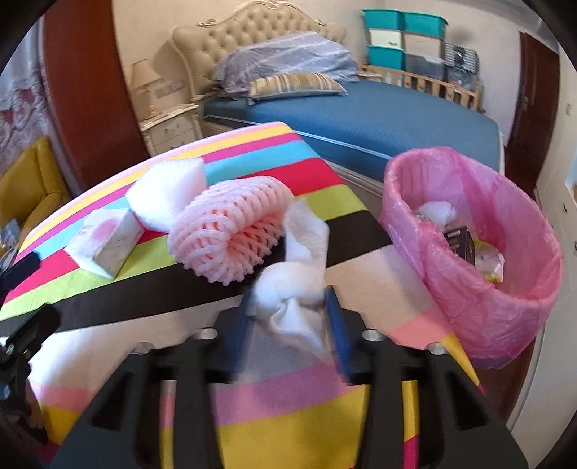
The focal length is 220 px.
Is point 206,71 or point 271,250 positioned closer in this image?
point 271,250

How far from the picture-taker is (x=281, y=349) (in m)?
0.119

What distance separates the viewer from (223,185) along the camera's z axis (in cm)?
15.9

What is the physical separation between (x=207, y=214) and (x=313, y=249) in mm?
69

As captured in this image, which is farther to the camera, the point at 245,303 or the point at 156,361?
the point at 245,303

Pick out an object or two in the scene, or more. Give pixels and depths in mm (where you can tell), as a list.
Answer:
- pink liner (522, 246)
- crumpled white tissue (292, 285): 104 mm
- nightstand (170, 130): 1239 mm
- striped tablecloth (289, 397): 98 mm

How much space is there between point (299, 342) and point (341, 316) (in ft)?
0.075

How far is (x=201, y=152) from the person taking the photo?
0.330m

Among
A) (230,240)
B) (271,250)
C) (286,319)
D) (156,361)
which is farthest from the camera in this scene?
(271,250)

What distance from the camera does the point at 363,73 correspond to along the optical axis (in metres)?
2.254

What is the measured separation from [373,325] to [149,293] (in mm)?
168

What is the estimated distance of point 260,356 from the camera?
4.59 inches

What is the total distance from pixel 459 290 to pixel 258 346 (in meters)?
0.134

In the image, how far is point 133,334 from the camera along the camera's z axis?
12.6cm

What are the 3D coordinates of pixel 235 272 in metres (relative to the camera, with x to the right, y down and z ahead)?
(-0.035, 0.021, 0.139)

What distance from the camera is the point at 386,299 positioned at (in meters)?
0.133

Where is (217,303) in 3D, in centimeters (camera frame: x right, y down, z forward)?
(-5.0, 4.5, 14.3)

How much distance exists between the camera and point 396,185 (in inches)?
6.74
